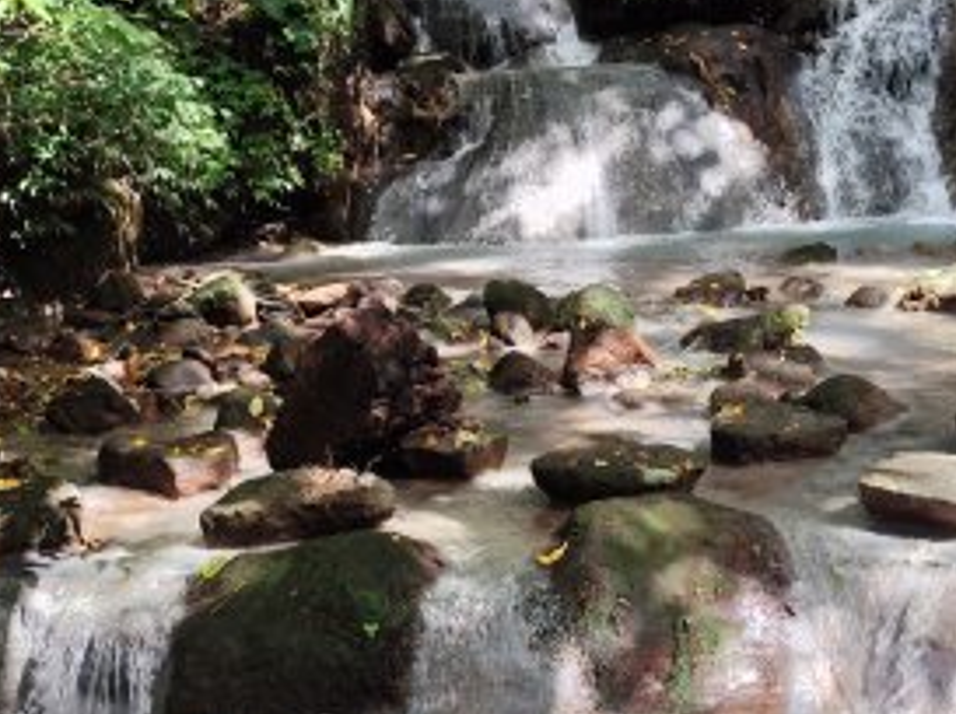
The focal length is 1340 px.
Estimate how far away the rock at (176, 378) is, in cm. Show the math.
Endpoints: (146, 384), (213, 375)
Physical size ≈ 32.0 cm
Size in the image = √((213 − 146)² + (384 − 375)²) = 68 px
Depth = focal length × physical size ÷ size in the image = 1340 × 32.0 ÷ 68 = 630.6 cm
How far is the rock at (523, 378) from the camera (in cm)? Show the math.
Endpoints: (487, 375), (559, 375)
Physical size ≈ 33.9 cm
Size in the image = 559 − 487 = 72 px
Depth = focal length × physical size ÷ size in the image = 1340 × 33.9 ÷ 72 = 630.9 cm
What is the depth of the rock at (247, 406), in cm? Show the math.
Endpoints: (213, 398), (280, 398)
Physical size ≈ 29.1 cm
Size in the image = 280 − 213 = 67 px
Depth = focal length × physical size ÷ size in the image = 1340 × 29.1 ÷ 67 = 582.0 cm
